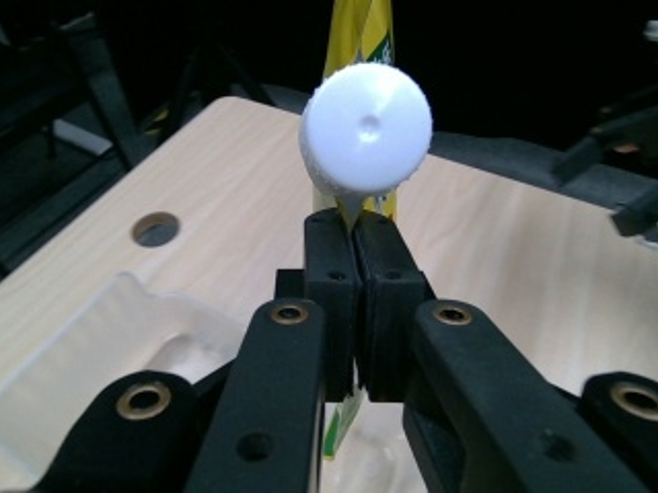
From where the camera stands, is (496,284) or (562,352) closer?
(562,352)

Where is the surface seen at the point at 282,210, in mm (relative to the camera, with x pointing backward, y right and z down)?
(-478, -50, -39)

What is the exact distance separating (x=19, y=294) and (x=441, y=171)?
1.491 feet

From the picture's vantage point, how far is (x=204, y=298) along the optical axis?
401mm

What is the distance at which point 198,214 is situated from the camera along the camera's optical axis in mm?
469

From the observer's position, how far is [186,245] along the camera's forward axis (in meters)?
0.44

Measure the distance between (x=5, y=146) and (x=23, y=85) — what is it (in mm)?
160

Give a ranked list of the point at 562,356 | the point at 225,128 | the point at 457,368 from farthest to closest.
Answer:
1. the point at 225,128
2. the point at 562,356
3. the point at 457,368

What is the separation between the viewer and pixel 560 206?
49.8cm

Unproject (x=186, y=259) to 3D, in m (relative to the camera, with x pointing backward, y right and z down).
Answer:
(-0.429, -0.139, 0.013)

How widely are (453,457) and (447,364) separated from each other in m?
0.02

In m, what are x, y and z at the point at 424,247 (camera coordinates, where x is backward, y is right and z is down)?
(-0.450, 0.095, 0.001)

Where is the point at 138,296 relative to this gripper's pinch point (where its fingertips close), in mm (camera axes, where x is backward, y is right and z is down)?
(-212, -147, 30)

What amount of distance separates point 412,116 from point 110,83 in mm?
2015

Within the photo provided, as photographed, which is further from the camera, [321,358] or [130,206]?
[130,206]

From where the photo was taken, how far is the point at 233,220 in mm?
465

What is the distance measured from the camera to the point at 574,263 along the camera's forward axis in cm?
44.5

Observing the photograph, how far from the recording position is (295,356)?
6.5cm

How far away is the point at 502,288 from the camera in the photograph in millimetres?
421

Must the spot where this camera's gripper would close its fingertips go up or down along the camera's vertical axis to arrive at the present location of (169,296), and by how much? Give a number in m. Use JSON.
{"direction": "down", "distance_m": 0.031}

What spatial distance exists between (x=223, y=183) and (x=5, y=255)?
104.0cm

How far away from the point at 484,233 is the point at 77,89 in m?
1.02

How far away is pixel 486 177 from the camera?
1.717 ft

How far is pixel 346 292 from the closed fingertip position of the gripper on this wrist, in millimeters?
29

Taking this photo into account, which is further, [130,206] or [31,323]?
[130,206]

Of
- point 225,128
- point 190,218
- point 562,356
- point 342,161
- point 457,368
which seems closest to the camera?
point 457,368

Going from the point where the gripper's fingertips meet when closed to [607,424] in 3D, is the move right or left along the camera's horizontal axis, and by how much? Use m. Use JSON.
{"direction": "right", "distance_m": 0.029}
